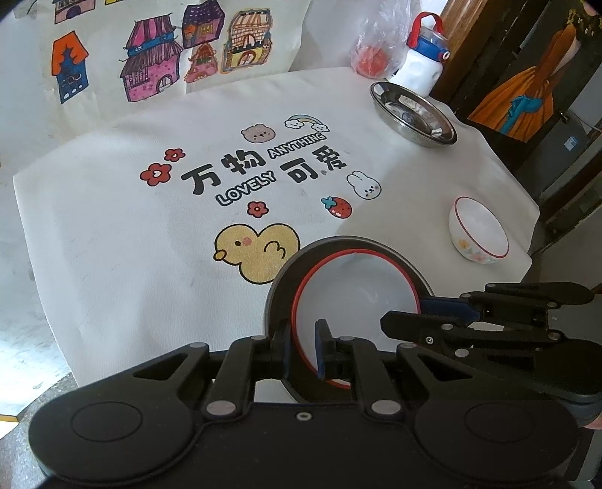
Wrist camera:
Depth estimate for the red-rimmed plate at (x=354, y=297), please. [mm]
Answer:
184
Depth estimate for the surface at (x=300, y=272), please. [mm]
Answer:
166
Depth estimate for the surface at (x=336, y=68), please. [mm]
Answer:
461
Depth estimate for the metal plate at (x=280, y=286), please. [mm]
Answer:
161
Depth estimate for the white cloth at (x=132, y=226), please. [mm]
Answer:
206
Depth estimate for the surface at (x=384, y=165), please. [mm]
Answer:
335
